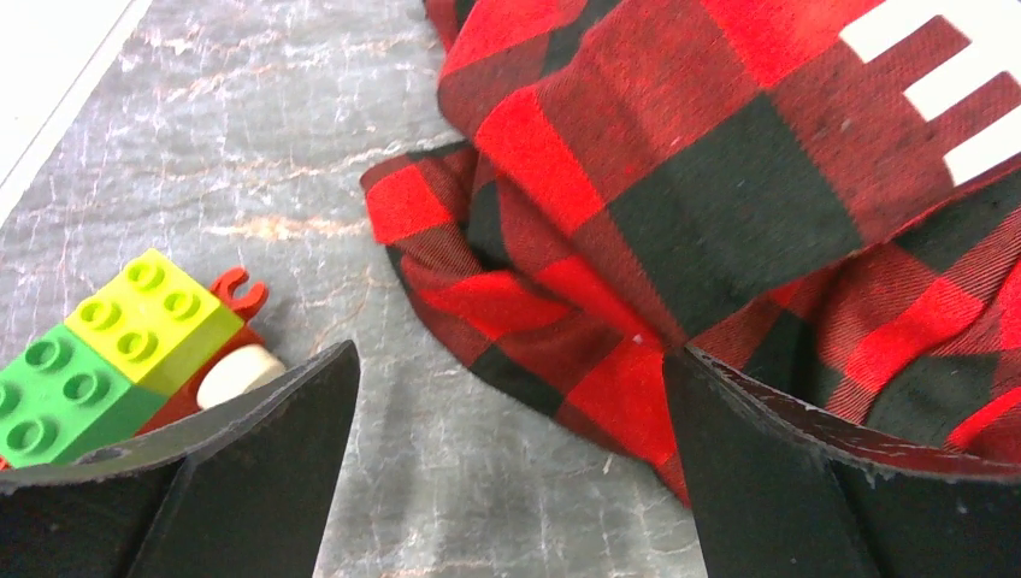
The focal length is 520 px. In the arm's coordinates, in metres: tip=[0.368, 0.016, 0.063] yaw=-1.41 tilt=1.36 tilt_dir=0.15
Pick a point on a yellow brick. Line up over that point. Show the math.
Yellow brick: pixel (154, 322)
Spot straight below the gripper: (506, 404)
Gap right in the image ≈ -0.106 m
Gap up in the image ≈ 0.011 m
Image right, in the arm's axes = (cos(yaw), sin(yaw)) = (cos(-1.41), sin(-1.41)) = (0.160, -0.987)
Image up, in the arm's axes = (-sin(yaw), cos(yaw)) = (0.987, 0.160)
Move = gap right · image right + gap up · image up = -0.106 · (0.160, -0.987) + 0.011 · (0.987, 0.160) = (-0.006, 0.106) m
New position = tip + move = (0.368, 0.016) + (-0.006, 0.106) = (0.362, 0.122) m
Distance to move = √((-0.006)² + 0.106²) = 0.106 m
Lined up before moving (within 0.02 m)? 0.106 ≥ 0.02, so no
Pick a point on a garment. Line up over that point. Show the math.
Garment: pixel (725, 186)
Spot straight below the gripper: (506, 404)
Gap right in the image ≈ 0.041 m
Gap up in the image ≈ 0.013 m
Image right, in the arm's axes = (cos(yaw), sin(yaw)) = (cos(-1.41), sin(-1.41)) = (0.160, -0.987)
Image up, in the arm's axes = (-sin(yaw), cos(yaw)) = (0.987, 0.160)
Move = gap right · image right + gap up · image up = 0.041 · (0.160, -0.987) + 0.013 · (0.987, 0.160) = (0.019, -0.038) m
New position = tip + move = (0.368, 0.016) + (0.019, -0.038) = (0.387, -0.022) m
Distance to move = √(0.019² + (-0.038)²) = 0.042 m
Lined up before moving (within 0.02 m)? 0.042 ≥ 0.02, so no
